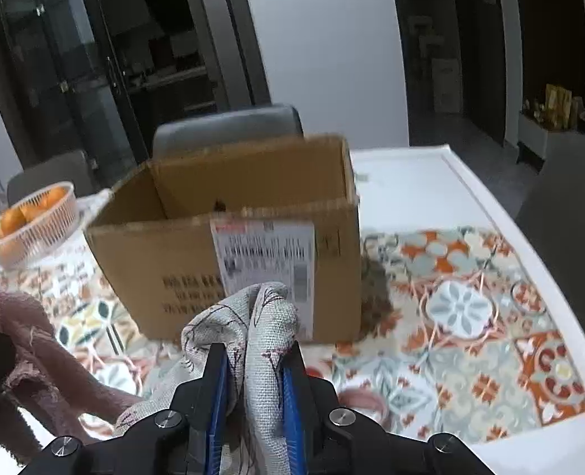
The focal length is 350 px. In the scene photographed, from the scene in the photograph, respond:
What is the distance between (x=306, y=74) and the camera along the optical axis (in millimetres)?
1318

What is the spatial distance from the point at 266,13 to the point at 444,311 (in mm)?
1313

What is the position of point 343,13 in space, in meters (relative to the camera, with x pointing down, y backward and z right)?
(-0.889, -1.154, 0.228)

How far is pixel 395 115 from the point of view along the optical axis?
4.557 feet

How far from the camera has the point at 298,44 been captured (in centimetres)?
124.5

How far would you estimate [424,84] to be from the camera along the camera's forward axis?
3.108 m

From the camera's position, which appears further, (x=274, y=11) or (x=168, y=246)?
(x=274, y=11)

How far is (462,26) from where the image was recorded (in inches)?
100.86

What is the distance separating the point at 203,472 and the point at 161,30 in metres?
3.928

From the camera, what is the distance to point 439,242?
1.345ft

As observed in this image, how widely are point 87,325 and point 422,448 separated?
1.403ft

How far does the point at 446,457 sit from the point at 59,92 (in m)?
2.087

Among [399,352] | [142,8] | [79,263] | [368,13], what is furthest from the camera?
[142,8]

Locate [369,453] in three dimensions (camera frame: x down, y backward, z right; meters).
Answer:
(0.045, -0.062, 0.018)

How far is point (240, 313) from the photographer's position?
0.391 ft

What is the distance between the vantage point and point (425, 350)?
0.940ft

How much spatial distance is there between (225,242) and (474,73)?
3.336 meters

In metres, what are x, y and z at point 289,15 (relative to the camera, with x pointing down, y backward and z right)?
(-0.885, -1.176, 0.016)

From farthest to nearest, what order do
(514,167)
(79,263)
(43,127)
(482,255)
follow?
(514,167) > (43,127) > (79,263) > (482,255)

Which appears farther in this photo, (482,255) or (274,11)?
(274,11)

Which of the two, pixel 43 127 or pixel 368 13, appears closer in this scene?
pixel 368 13

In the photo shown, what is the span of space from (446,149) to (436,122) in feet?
8.873

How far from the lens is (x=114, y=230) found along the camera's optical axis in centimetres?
24.9
